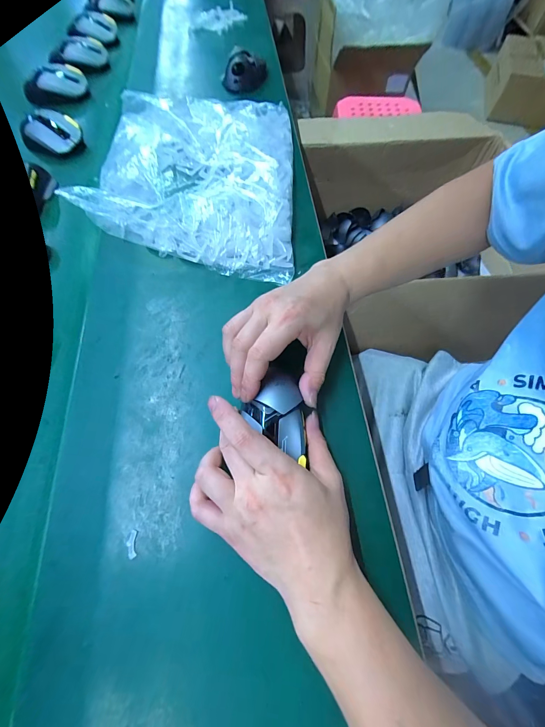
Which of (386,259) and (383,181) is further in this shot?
(383,181)

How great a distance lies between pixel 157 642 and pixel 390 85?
1.798 m

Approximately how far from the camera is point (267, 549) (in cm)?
22.1

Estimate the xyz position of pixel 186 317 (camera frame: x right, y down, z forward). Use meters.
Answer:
(-0.102, -0.055, 0.355)

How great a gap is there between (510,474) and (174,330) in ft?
1.211

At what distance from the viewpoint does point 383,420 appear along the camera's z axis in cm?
43.1

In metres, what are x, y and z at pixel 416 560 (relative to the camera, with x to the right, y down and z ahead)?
(0.168, 0.230, 0.347)

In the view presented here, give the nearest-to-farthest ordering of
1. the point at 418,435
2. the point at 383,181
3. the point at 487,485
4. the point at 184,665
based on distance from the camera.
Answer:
the point at 184,665
the point at 487,485
the point at 418,435
the point at 383,181

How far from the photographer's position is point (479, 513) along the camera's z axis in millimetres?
283

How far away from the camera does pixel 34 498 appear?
27.6cm

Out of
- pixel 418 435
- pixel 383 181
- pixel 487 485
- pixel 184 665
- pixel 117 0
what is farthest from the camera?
pixel 117 0

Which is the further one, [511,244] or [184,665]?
[511,244]

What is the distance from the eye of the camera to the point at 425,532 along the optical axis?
345mm

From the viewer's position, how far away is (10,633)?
0.753 ft

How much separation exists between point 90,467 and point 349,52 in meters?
1.682

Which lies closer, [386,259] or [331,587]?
[331,587]

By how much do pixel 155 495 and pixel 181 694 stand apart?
13.9 cm

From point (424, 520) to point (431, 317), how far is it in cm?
31.3

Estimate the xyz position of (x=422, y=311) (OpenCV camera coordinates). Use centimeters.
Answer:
(24.5, -8.6, 48.8)

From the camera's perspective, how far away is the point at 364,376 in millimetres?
471

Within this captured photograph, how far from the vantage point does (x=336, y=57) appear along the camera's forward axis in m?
1.164

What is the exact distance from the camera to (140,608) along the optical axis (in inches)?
9.38

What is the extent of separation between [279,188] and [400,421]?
0.369 m
